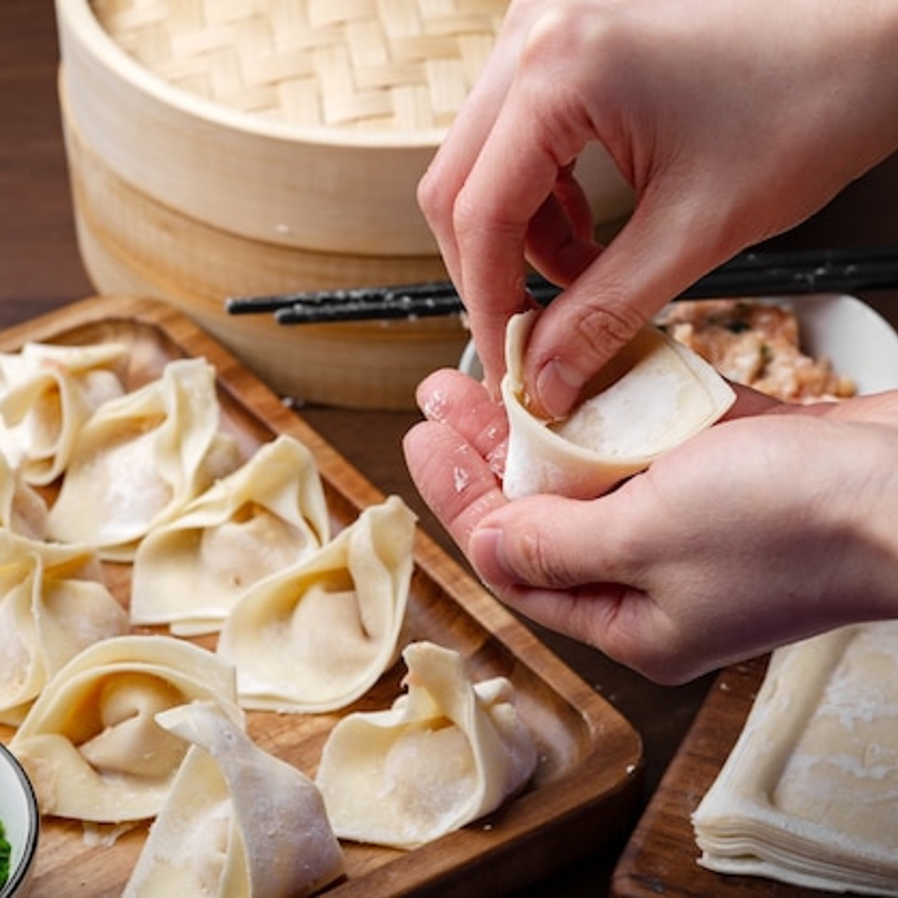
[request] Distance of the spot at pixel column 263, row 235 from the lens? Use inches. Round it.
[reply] 29
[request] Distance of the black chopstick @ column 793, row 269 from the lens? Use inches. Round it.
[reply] 29
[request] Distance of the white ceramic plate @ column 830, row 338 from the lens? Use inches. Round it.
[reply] 29
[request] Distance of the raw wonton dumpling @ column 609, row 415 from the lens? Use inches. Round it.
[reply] 24
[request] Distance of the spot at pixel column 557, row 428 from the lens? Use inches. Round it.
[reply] 24
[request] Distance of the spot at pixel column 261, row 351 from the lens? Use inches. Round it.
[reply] 31
